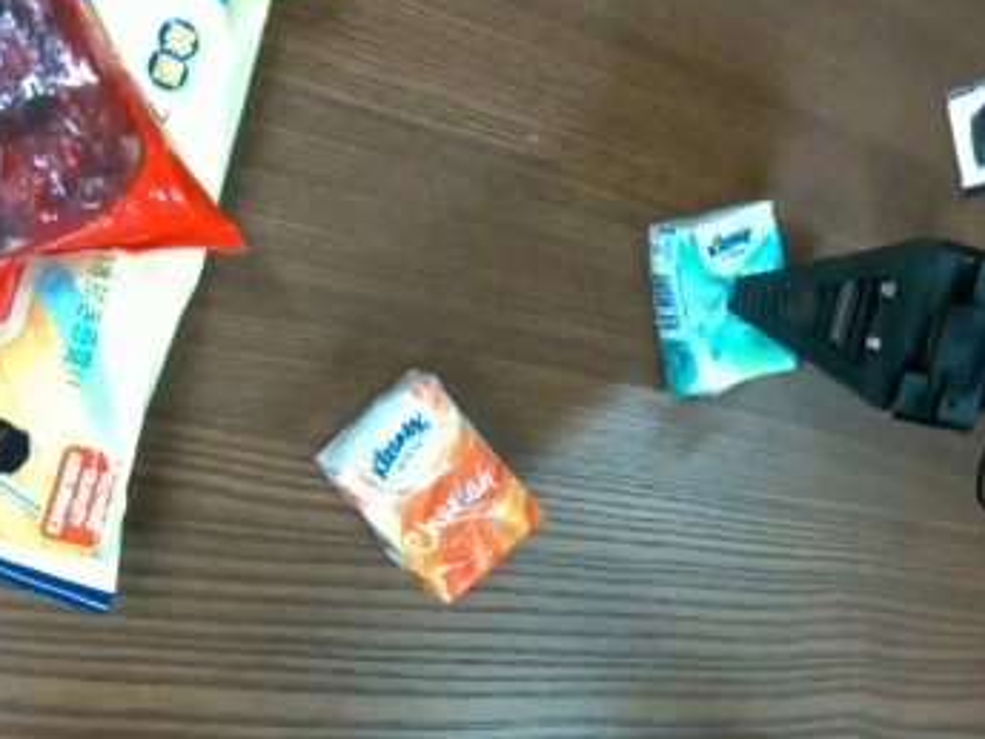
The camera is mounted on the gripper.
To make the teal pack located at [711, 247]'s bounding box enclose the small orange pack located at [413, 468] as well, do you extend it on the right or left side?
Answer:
left
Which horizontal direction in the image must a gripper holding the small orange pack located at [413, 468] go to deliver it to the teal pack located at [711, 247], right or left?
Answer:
right
